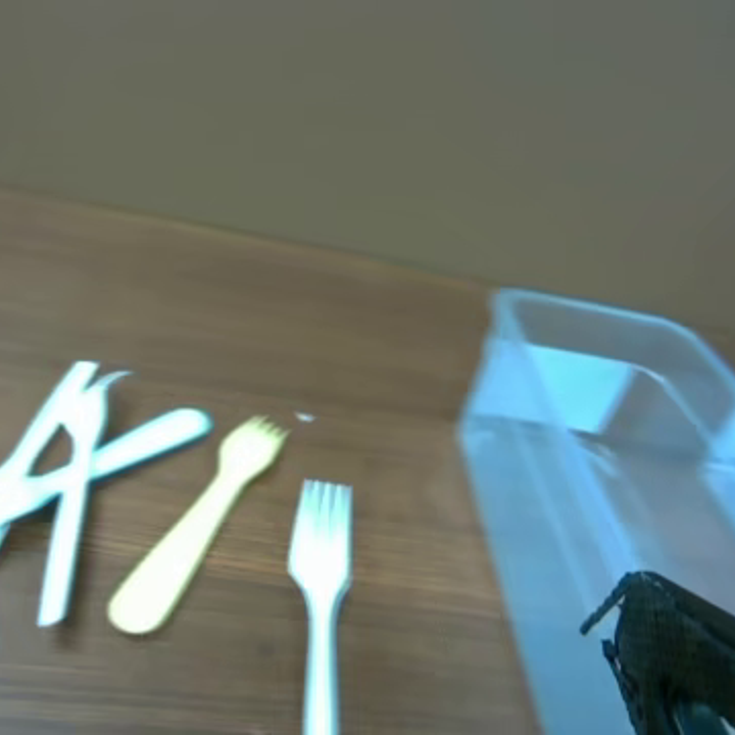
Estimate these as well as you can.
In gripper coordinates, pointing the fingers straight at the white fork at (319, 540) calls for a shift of 0.7cm to the right and 15.2cm down.
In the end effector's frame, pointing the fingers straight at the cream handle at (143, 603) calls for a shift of 6.9cm to the left and 14.2cm down.
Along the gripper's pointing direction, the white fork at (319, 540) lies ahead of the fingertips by 19.1cm.
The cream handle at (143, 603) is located 21.0cm from the end effector's fingertips.
